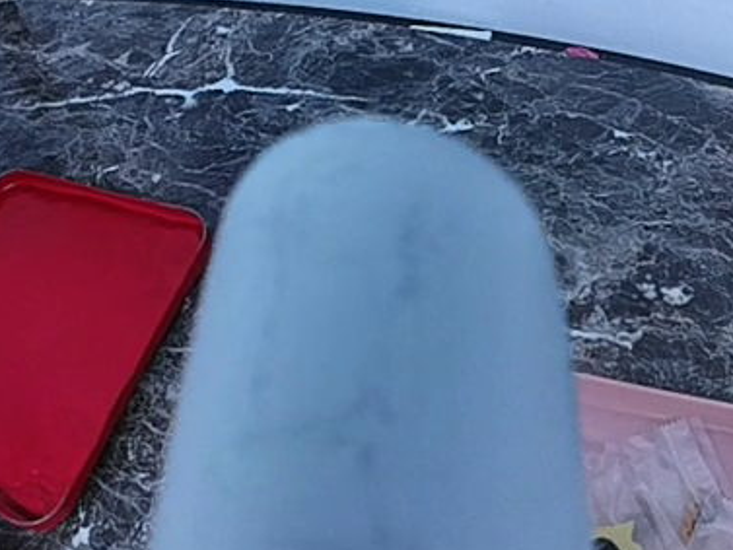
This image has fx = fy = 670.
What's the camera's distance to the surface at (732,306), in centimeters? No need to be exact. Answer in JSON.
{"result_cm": 29}
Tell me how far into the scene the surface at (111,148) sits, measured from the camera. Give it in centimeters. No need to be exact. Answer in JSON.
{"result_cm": 41}
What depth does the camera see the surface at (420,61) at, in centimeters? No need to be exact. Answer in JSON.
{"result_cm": 42}
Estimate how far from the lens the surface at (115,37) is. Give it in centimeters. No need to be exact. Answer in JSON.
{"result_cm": 48}
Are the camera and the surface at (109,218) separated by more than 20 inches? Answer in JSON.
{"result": false}
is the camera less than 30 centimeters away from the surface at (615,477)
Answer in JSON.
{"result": true}
